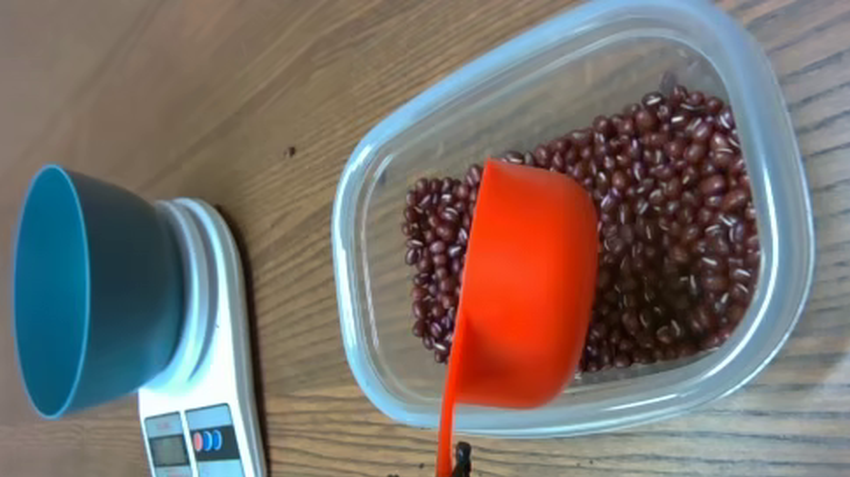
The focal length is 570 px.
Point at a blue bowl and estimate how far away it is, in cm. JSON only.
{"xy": [99, 256], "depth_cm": 32.5}
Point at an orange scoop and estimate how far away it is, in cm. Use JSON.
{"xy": [523, 316], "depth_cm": 12.4}
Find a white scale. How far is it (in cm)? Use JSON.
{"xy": [200, 421], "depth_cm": 40.7}
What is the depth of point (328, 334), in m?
0.35
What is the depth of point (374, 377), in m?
0.22
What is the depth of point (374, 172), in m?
0.22
